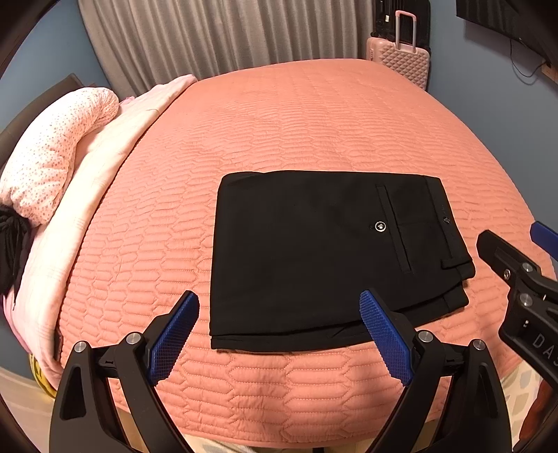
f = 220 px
(1) Quick one: point (221,395) nearer the lens than the salmon quilted cover at (314,122)? (Y/N)
Solution: Y
(2) What's the straight distance from the pale blanket at (104,149) over to the salmon quilted cover at (314,122), in centimetres?
Solution: 78.8 centimetres
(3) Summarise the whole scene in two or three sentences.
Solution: A folded black garment lies on a bed covered with a salmon-coloured quilted cover, with a speckled pillow and a pale pink blanket at the left. Black gripper fingers with blue pads reach in from the bottom and right edges. Grey curtains and a pink suitcase are visible at the far side of the bed.
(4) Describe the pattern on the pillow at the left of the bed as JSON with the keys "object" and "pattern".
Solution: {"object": "pillow", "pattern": "small speckles"}
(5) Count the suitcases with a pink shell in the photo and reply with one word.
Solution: One
